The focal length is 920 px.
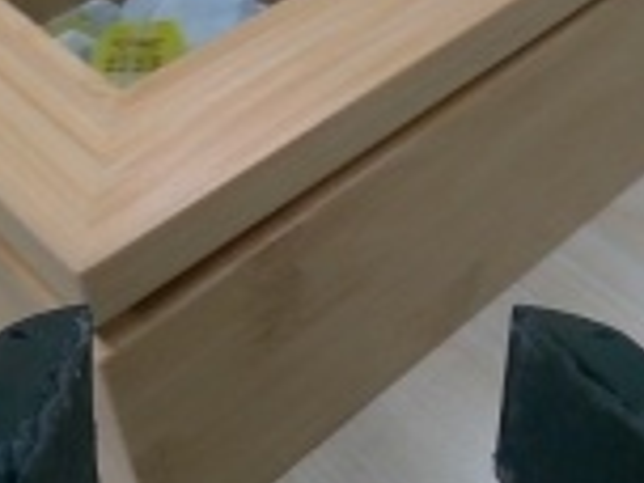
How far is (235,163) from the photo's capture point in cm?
12.0

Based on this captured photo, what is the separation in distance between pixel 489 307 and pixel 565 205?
28 mm

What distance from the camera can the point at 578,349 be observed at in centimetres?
9.0

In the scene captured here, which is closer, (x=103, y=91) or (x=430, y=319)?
(x=103, y=91)

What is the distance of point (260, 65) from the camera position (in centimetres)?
13.3

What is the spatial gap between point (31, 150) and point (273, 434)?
0.251 ft

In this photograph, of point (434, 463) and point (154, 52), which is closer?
point (154, 52)

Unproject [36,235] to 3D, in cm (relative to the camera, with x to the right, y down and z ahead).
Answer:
(-3.6, -0.1, 11.2)

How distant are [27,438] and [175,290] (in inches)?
2.21

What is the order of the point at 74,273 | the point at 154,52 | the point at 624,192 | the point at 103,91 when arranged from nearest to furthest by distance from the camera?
the point at 74,273 → the point at 103,91 → the point at 154,52 → the point at 624,192

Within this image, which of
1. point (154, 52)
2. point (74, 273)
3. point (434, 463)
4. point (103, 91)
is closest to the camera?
point (74, 273)

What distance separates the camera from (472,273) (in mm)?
199

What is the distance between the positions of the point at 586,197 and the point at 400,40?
0.103 metres

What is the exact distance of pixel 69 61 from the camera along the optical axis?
13.2cm

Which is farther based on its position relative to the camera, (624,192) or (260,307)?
(624,192)

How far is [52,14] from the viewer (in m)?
0.177

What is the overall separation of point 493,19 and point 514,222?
2.57 inches

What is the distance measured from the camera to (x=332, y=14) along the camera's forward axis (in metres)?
0.141

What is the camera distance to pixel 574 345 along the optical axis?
0.297ft

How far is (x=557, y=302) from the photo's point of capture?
0.220 metres

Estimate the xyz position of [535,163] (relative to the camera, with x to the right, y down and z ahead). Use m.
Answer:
(0.041, -0.015, 0.189)

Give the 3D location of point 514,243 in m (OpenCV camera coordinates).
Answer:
(0.041, 0.001, 0.207)
